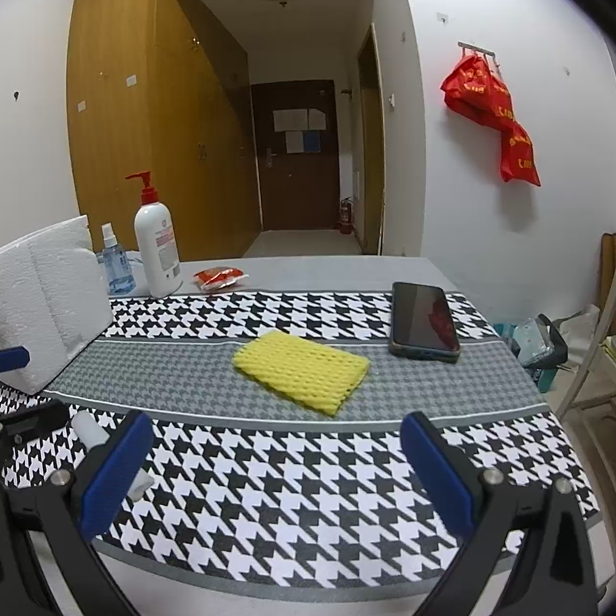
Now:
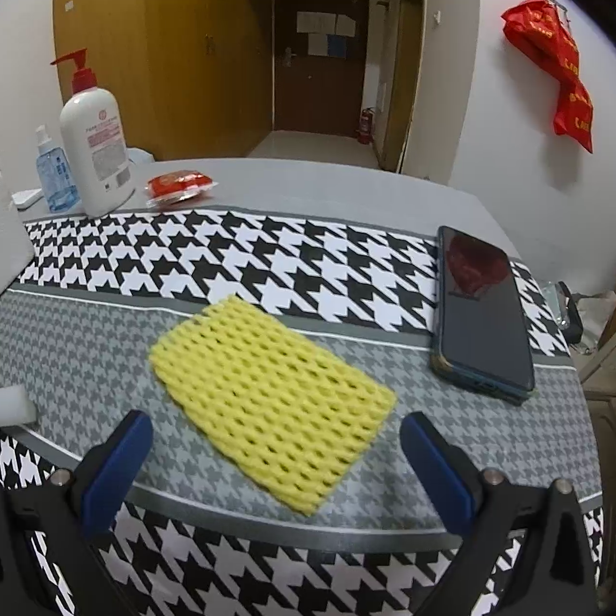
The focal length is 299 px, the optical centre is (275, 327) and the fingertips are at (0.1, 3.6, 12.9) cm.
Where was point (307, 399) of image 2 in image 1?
[321, 367]
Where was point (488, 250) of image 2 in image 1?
[428, 289]
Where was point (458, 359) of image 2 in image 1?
[404, 342]
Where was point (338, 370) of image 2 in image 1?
[336, 353]
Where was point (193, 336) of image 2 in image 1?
[257, 347]
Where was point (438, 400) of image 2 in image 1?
[397, 365]
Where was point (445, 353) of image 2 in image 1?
[396, 341]
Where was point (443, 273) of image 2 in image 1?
[394, 306]
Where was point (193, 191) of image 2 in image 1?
[231, 280]
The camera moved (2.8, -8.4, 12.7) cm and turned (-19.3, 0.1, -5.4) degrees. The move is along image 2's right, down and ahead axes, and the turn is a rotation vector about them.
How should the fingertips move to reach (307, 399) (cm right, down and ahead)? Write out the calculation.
In image 1: (321, 367)
Lens distortion: small
With the camera's turn undone = (321, 367) rotated by (19.3, -0.1, 5.4) degrees = (322, 270)
Disparity in y = 270 − 399 = -129 px
Pixels from centre = 270 − 327 = -57 px
Depth = (focal length × move down − pixels from centre × move ahead) ÷ disparity = (299 × (-8.4) − (-57) × 12.7) ÷ (-129) = (-2511.6 − (-723.9)) ÷ (-129) = -1787.7 ÷ (-129) = 13.9 cm
Right of the camera = (x − centre x) × depth ÷ focal length = (307 − 275) × 13.9 ÷ 299 = 1.5 cm
Down from the camera = (y − centre y) × depth ÷ focal length = (399 − 327) × 13.9 ÷ 299 = 3.3 cm
Offset = (right, down, depth) − fingertips = (1.5, 3.3, 13.9) − (0.1, 3.6, 12.9) = (1.4, -0.3, 1.0) cm
Between the fingers? maybe
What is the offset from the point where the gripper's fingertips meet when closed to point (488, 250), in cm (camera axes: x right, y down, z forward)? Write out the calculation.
In image 1: (428, 289)
Lens distortion: too large to triangulate
Depth by eye ≈ 21.3 cm
Right of the camera ≈ 19.4 cm
Down from the camera ≈ -6.9 cm
Offset = (right, down, depth) − fingertips = (19.4, -6.9, 21.3) − (0.1, 3.6, 12.9) = (19.3, -10.5, 8.4) cm
Between the fingers? no
